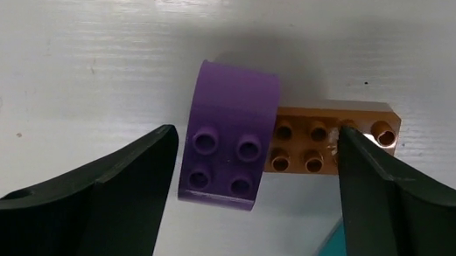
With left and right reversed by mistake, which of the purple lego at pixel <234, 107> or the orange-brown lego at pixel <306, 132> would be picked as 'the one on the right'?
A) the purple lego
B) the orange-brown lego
A
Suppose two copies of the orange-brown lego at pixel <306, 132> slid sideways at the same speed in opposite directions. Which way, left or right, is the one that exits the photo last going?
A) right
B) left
B
